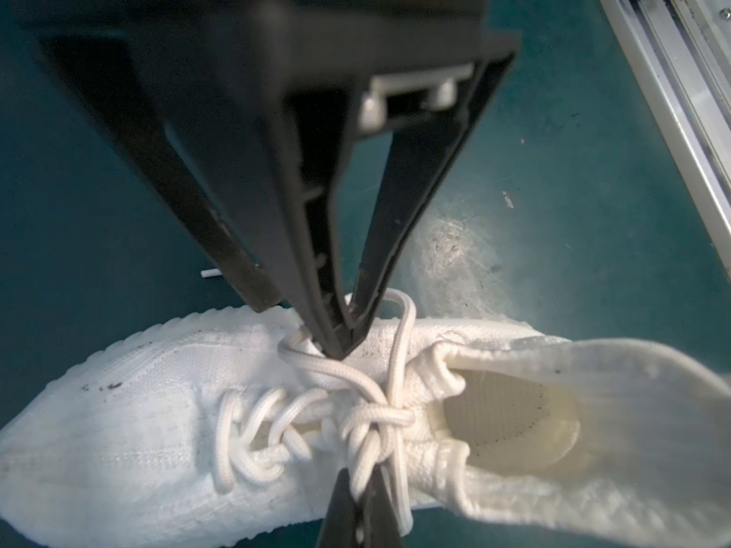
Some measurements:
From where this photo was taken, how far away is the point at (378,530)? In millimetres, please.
65 millimetres from the camera.
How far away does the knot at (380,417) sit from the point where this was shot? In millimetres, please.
The camera is 89 millimetres from the knot at (380,417).
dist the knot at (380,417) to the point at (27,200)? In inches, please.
Best guess: 8.5 inches.
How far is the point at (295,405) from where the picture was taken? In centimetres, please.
I'd estimate 10.3 centimetres.
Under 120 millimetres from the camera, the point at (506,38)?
Yes.
